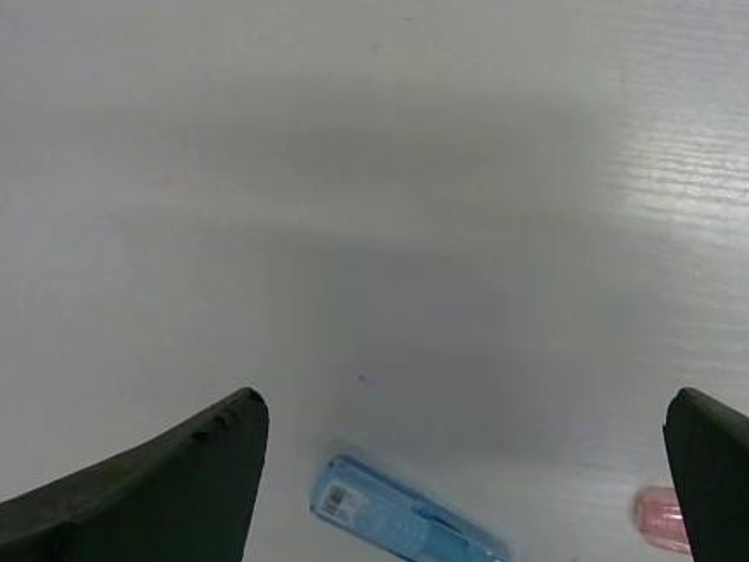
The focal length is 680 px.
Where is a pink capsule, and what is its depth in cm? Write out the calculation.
Location: (659, 519)
Edges: (651, 486), (666, 548)
Span in the image = sqrt((666 - 651)**2 + (548 - 486)**2) = 64 px
True span ~ 2.3 cm
Depth = focal length * true span / span in the image = 680 * 2.3 / 64 = 24.4 cm
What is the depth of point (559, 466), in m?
0.26
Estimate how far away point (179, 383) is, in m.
0.27
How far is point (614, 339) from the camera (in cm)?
24.4
